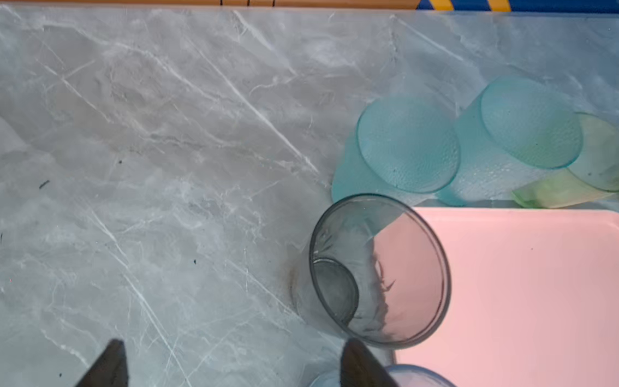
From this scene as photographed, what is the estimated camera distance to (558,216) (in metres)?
0.435

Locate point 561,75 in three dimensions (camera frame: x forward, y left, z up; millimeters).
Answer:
(513, -304, 141)

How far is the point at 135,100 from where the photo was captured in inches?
14.89

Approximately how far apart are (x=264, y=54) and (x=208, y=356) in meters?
0.314

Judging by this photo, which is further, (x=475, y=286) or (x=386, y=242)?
(x=475, y=286)

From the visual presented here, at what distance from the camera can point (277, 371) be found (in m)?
0.329

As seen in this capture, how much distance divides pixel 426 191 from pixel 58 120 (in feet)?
1.200

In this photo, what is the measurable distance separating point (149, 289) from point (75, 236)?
0.288 feet

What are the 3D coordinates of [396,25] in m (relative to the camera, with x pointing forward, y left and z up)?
(0.491, -0.109, 0.206)

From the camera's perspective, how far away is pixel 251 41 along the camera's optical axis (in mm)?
438

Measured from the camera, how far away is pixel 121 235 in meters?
0.332

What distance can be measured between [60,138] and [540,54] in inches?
23.24

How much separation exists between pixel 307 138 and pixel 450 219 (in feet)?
0.529

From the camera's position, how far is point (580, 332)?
398mm

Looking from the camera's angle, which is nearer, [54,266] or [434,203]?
[54,266]

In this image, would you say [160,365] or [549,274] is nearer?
[160,365]

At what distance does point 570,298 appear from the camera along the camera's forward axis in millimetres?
407

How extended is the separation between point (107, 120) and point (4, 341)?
214 mm

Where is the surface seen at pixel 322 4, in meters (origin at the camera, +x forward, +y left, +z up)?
(0.501, -0.016, 0.248)

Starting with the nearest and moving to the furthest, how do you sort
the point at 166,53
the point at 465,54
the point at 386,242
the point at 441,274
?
the point at 441,274
the point at 386,242
the point at 166,53
the point at 465,54

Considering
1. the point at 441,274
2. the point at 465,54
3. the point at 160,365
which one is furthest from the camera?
the point at 465,54

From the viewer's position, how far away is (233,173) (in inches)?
14.86

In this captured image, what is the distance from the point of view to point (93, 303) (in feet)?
1.012
